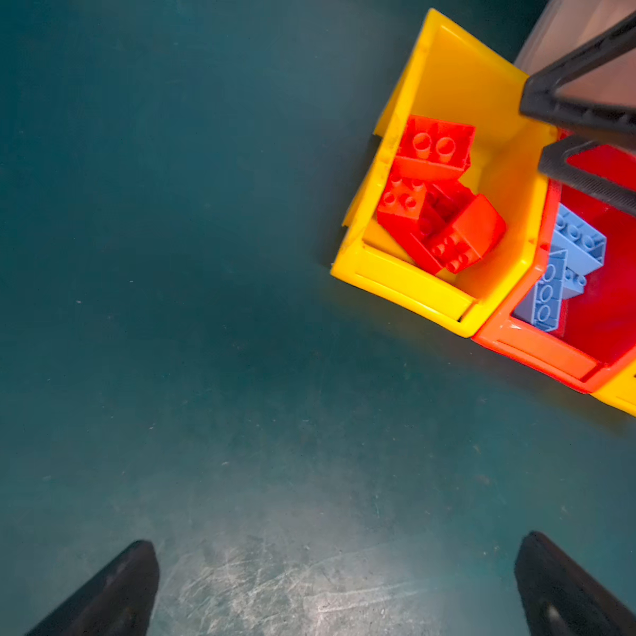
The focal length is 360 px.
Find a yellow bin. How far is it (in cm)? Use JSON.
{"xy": [457, 85], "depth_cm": 27.1}
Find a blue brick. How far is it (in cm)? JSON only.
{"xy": [577, 237], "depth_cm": 29.4}
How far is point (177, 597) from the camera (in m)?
0.22
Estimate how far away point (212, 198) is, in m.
0.27
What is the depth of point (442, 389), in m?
0.29
